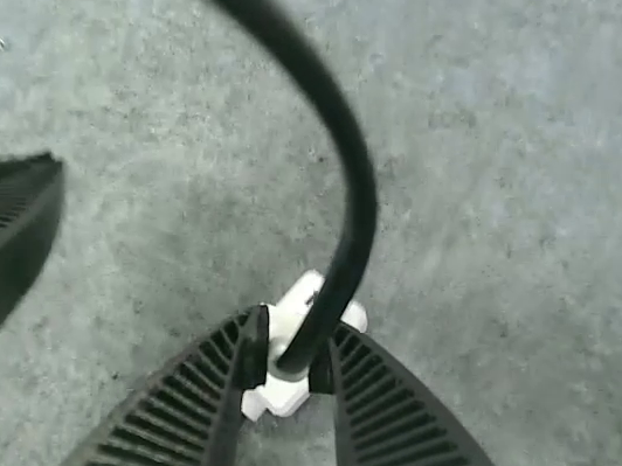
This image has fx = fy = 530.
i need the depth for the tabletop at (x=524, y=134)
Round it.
I'd say 23 cm.

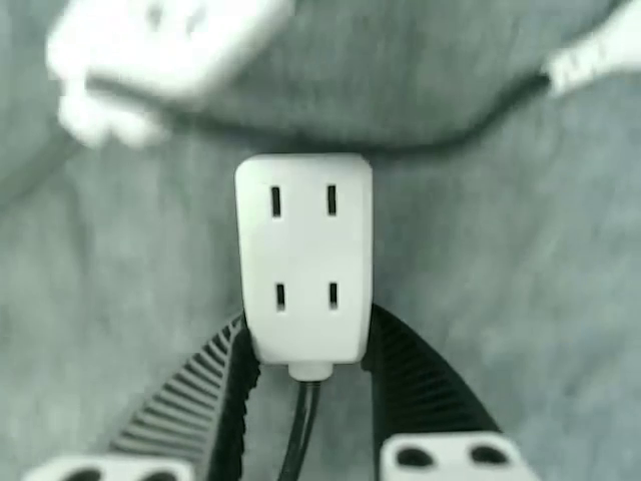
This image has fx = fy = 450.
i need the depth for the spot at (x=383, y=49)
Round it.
I'd say 11 cm.

